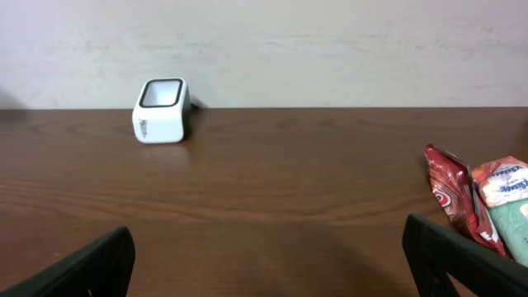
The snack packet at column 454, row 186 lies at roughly 337mm from the camera.
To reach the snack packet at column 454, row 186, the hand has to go right.
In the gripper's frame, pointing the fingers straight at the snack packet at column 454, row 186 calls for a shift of 244mm to the right and 114mm down.
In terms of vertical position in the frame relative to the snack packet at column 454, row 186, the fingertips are further down.
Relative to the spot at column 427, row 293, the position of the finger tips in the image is higher.
